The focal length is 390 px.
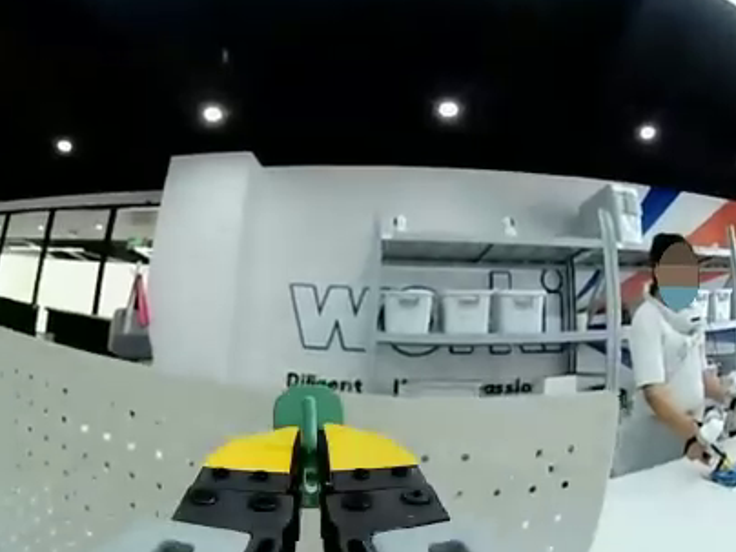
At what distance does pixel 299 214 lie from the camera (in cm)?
286.8

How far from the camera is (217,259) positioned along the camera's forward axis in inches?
98.50

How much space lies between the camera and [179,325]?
239.4cm

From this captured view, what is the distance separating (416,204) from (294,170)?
39.61 inches

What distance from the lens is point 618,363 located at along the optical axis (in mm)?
1894

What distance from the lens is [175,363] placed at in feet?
7.650

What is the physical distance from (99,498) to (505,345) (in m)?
2.684

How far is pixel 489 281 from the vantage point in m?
2.702

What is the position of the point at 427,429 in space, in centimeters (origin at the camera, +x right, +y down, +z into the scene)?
(3.9, 9.5, 22.6)

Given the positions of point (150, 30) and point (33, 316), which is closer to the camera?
point (150, 30)

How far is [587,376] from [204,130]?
11.961 ft

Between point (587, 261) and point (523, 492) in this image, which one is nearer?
point (523, 492)

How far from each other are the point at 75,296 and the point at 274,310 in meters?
2.389

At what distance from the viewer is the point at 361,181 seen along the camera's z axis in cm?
292.3

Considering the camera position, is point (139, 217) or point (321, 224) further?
point (139, 217)

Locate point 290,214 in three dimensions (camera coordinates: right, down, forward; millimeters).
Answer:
(-586, -472, 2870)

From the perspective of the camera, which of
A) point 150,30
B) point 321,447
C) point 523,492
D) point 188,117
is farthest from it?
point 188,117

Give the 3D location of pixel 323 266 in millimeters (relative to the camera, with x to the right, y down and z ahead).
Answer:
(-320, -65, 2767)

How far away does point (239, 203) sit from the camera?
2599 millimetres

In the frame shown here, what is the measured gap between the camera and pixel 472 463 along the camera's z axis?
0.721 ft

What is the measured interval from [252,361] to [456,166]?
2.149 meters

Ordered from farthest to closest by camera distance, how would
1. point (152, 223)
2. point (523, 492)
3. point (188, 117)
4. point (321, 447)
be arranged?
1. point (152, 223)
2. point (188, 117)
3. point (523, 492)
4. point (321, 447)

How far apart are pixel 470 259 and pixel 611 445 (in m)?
2.473
